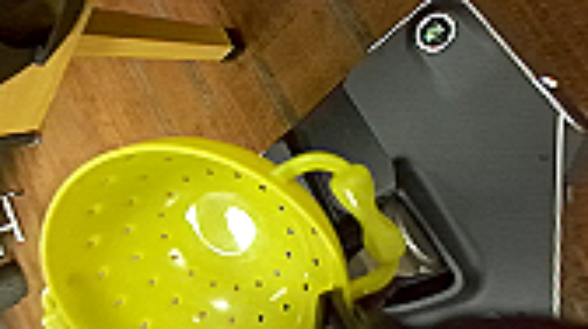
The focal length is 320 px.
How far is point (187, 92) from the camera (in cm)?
127.0
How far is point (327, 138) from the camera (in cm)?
67.5
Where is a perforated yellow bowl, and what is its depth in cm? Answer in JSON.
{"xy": [183, 250], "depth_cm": 15.9}
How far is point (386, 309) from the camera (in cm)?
53.6
